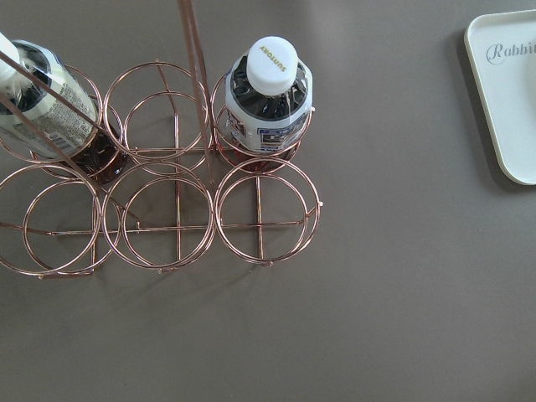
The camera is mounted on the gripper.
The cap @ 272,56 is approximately 0.029 m in width.
